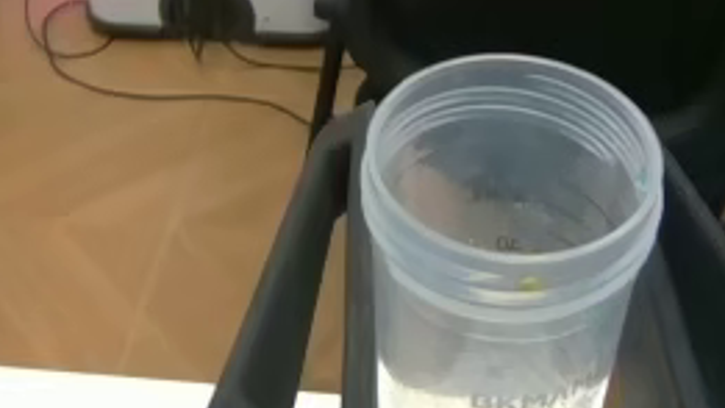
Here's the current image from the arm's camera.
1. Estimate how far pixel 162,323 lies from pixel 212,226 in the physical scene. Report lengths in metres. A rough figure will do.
approx. 0.2 metres
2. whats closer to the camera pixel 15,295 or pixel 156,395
pixel 156,395
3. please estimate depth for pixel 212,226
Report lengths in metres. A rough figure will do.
approx. 1.5 metres
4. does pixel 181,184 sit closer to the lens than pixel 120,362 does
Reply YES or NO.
NO
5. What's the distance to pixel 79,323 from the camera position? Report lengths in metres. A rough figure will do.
approx. 1.4 metres
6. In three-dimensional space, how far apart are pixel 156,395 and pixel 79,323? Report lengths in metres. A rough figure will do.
approx. 1.0 metres
